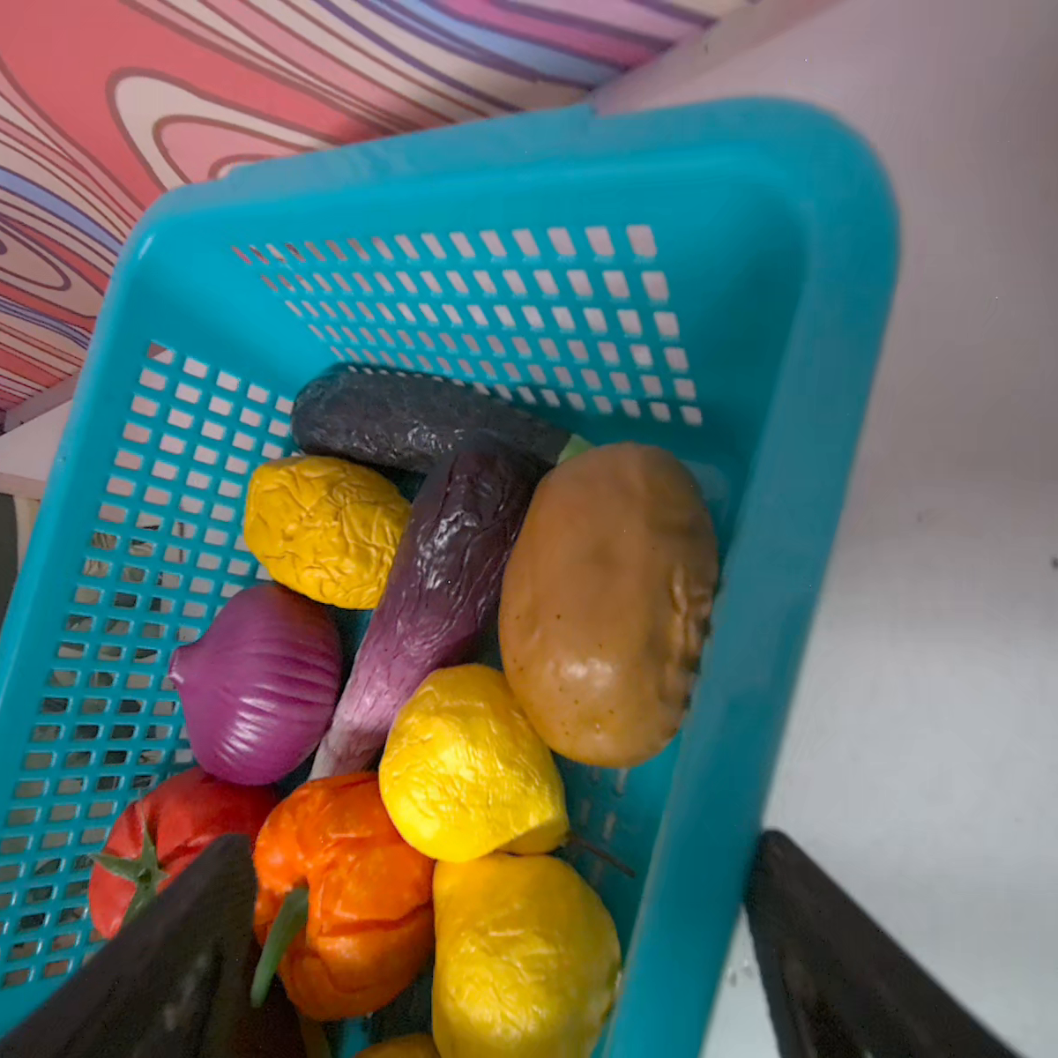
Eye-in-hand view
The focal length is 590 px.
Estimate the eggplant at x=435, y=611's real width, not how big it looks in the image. 3.5 cm
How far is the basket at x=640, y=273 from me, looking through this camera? 13.9 cm
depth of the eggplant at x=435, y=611 19.6 cm
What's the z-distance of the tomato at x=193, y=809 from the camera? 21.8 cm
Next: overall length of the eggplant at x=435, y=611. 10.7 cm
